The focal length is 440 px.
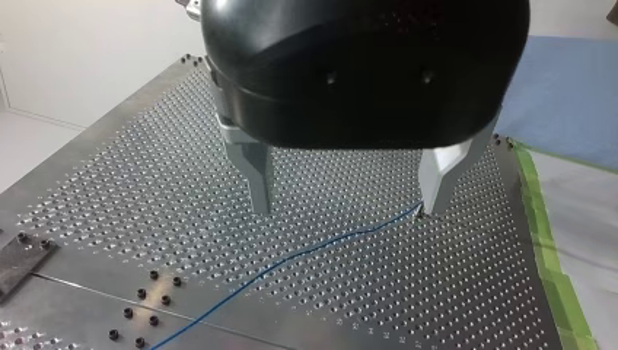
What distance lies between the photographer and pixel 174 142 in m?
0.791

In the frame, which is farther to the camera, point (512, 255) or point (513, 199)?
point (513, 199)

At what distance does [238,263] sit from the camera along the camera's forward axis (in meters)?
0.594

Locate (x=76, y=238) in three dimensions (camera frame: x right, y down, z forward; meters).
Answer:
(-0.307, 0.064, 0.575)

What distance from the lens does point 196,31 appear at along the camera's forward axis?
5.043 ft

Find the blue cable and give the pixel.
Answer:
[292,257]

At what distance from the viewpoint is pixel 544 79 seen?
1.295m

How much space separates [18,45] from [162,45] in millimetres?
650

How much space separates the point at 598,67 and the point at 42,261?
1446mm

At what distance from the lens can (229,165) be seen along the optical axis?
2.518 ft

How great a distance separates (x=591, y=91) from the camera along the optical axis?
4.110 feet

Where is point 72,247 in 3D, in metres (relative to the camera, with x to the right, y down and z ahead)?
(-0.305, 0.074, 0.562)

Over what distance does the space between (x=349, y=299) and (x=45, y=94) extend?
1.804 meters

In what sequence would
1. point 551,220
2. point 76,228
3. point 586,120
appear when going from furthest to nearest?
point 586,120 → point 551,220 → point 76,228

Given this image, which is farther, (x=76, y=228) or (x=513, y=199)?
(x=513, y=199)

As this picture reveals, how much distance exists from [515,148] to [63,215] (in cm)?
92.6

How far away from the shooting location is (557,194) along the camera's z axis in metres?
0.903

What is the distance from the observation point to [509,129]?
48.28 inches
